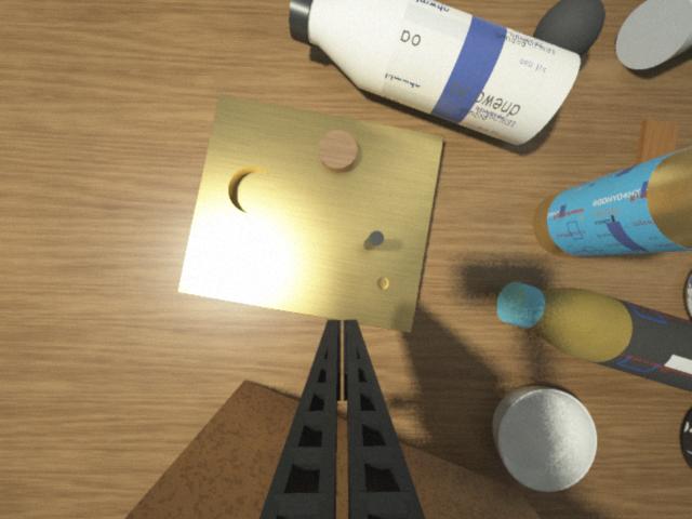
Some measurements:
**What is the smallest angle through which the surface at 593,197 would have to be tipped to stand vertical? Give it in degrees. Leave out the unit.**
0

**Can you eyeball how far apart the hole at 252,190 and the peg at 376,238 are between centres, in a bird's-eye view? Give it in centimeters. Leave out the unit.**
9.9

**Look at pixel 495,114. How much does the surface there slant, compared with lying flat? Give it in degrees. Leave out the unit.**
70

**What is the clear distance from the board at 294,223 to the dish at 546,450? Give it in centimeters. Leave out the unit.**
8.9

